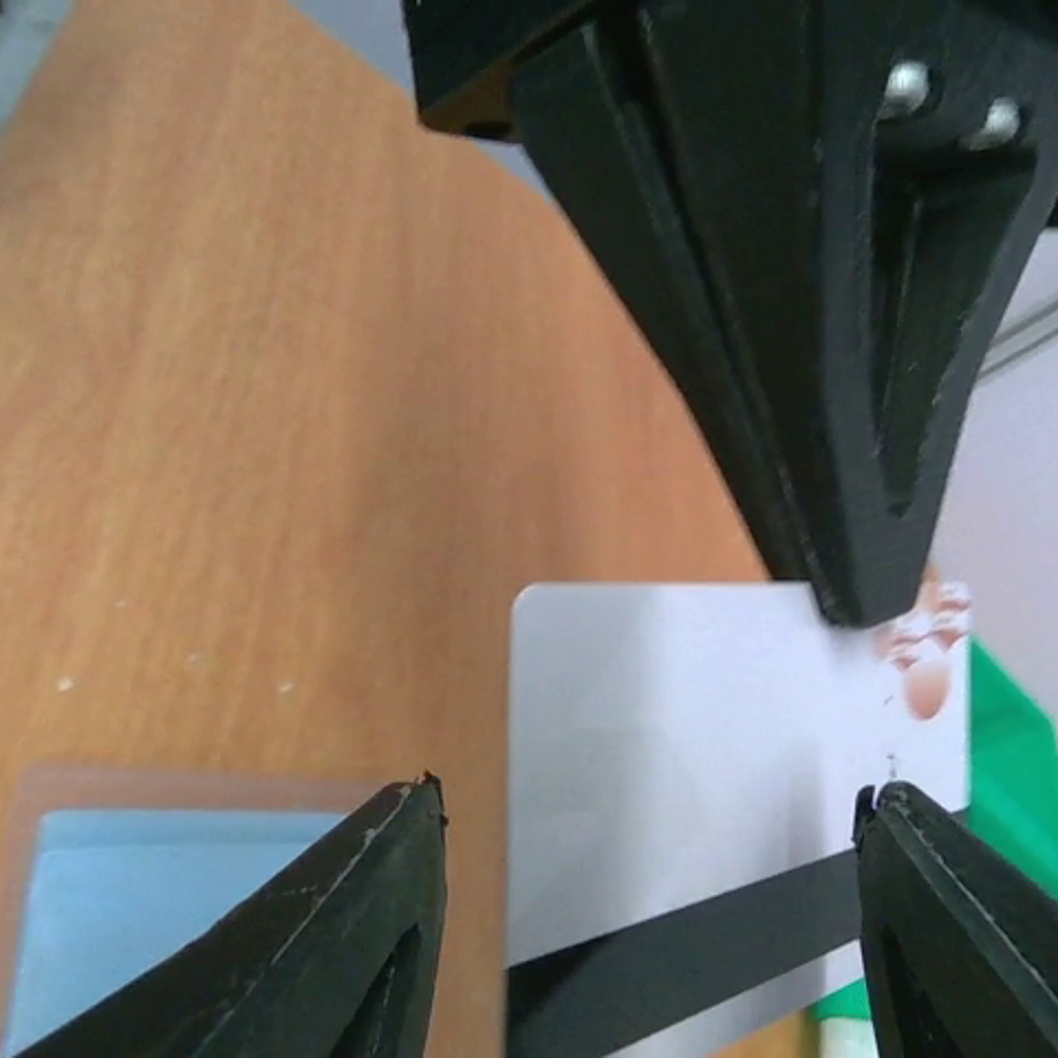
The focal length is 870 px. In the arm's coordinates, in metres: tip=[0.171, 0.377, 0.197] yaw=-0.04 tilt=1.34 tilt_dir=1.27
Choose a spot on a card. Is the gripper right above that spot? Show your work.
Card: pixel (695, 684)
Going straight down, the gripper lands at: (649, 829)
Gap right in the picture ≈ -0.004 m
Gap up in the picture ≈ 0.012 m
Picture right, in the arm's axes = (cos(yaw), sin(yaw)) = (cos(-0.04), sin(-0.04)) = (0.999, -0.040)
Picture up, in the arm's axes = (-sin(yaw), cos(yaw)) = (0.040, 0.999)
Move = gap right × picture right + gap up × picture up = -0.004 × (0.999, -0.040) + 0.012 × (0.040, 0.999) = (-0.004, 0.012) m
Target = tip + move = (0.171, 0.377) + (-0.004, 0.012) = (0.167, 0.389) m
Distance to move = √((-0.004)² + 0.012²) = 0.013 m
Lined up (within 0.02 m)? 0.013 < 0.02, so yes
